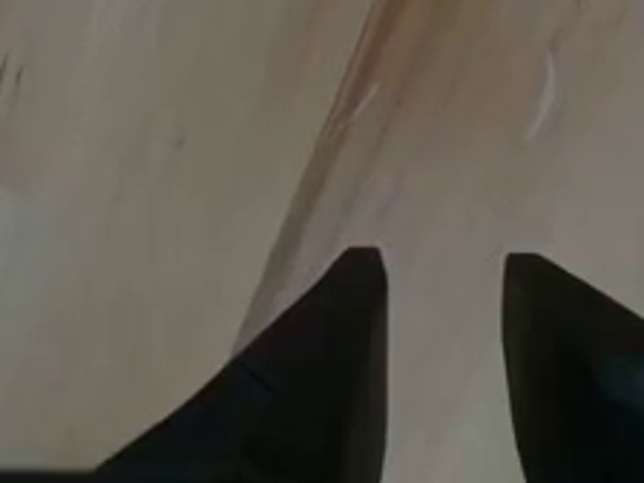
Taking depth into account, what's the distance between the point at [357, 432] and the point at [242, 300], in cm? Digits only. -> 11.1
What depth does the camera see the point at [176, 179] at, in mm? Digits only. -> 174
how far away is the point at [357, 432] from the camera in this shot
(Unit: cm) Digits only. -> 7.3
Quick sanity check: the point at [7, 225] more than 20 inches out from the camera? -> no
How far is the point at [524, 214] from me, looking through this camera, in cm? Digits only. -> 17.2
